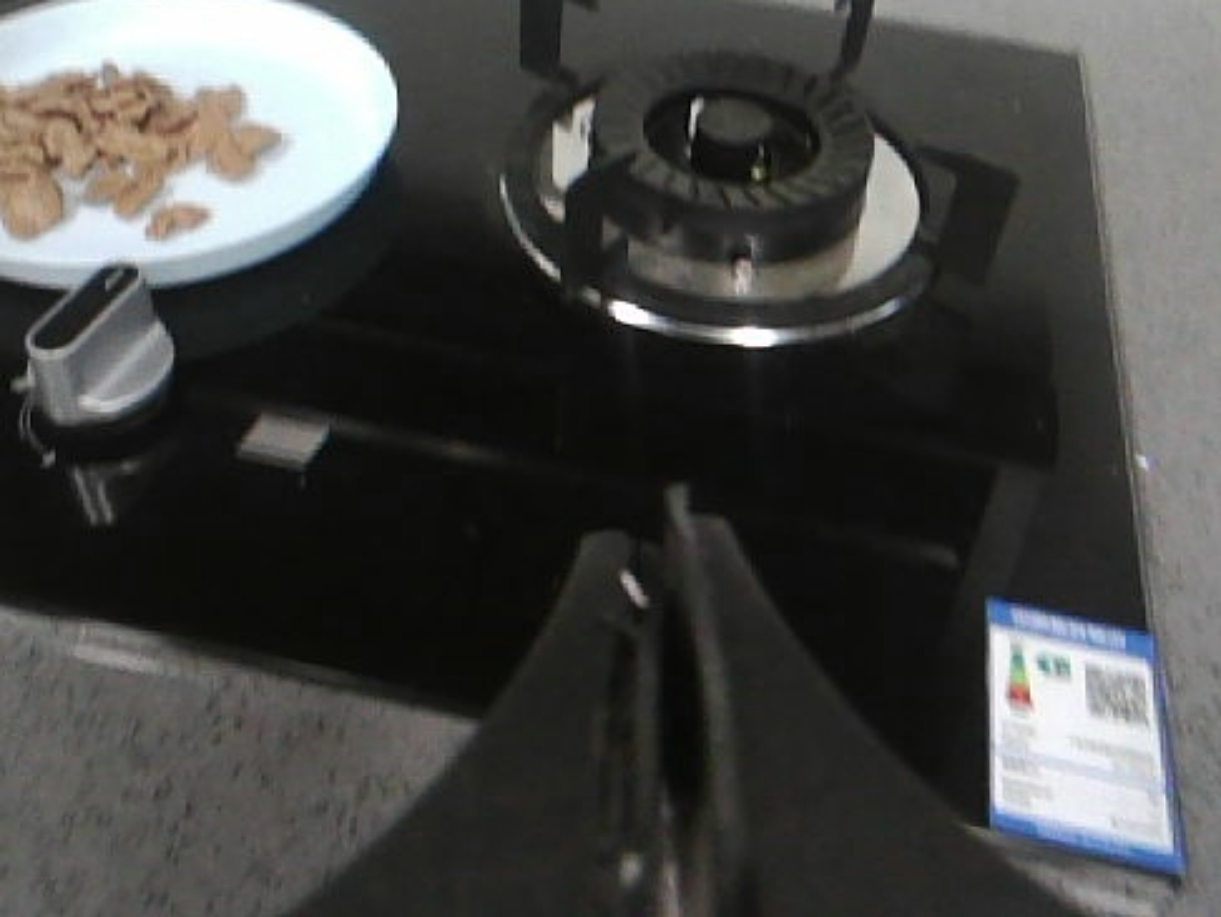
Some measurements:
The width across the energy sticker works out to 47 mm.
